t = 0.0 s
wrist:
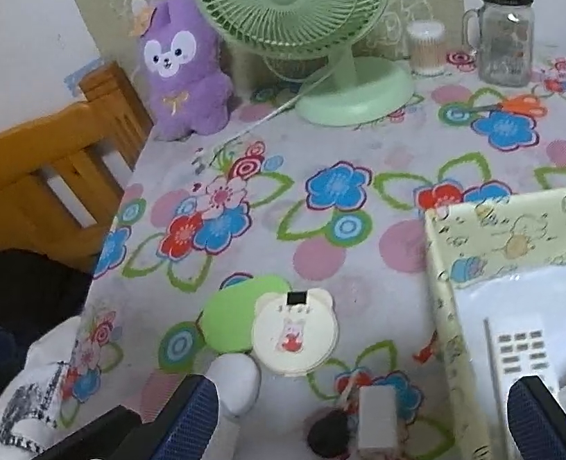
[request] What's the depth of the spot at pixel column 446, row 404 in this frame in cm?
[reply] 28.3
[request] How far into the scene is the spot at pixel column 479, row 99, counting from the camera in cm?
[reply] 51.9
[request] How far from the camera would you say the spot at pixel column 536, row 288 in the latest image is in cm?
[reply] 30.6
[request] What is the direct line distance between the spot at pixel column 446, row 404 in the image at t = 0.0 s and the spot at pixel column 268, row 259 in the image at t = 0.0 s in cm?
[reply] 22.7
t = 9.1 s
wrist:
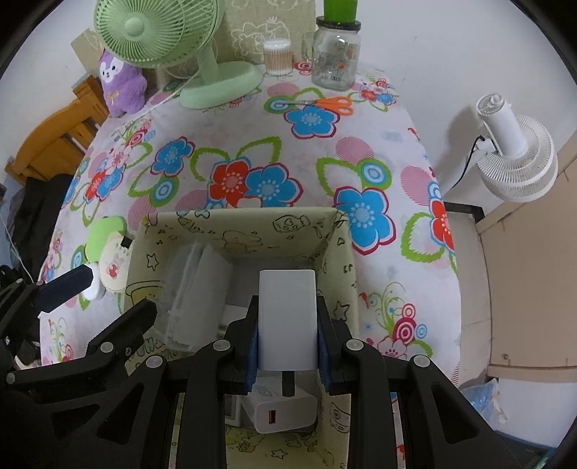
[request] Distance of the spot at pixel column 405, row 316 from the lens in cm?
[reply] 20.3
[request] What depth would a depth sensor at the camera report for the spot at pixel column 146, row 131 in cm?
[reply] 32.6
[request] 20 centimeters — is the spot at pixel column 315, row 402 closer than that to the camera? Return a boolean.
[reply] True
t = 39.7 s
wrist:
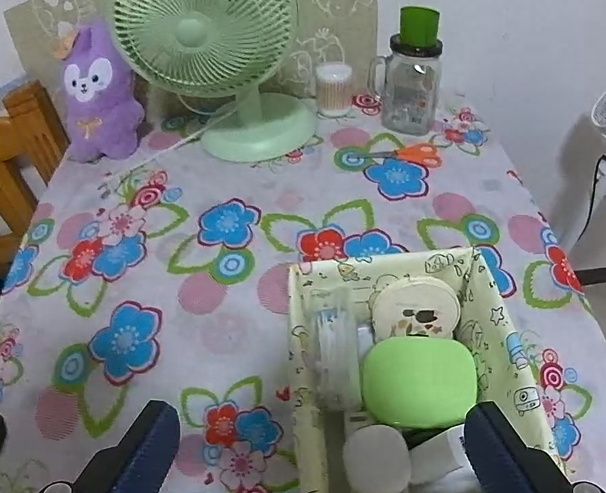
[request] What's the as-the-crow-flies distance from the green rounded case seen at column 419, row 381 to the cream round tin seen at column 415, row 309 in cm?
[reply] 6.0
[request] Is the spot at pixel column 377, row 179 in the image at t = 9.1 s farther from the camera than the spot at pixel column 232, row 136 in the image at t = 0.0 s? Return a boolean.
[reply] False
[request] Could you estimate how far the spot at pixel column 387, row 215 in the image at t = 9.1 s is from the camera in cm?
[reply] 24.1
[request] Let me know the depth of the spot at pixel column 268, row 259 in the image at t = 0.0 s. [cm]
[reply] 43.6
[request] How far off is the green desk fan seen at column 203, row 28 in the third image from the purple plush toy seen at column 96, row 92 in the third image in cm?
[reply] 25.8
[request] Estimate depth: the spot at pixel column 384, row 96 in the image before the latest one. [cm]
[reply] 32.0
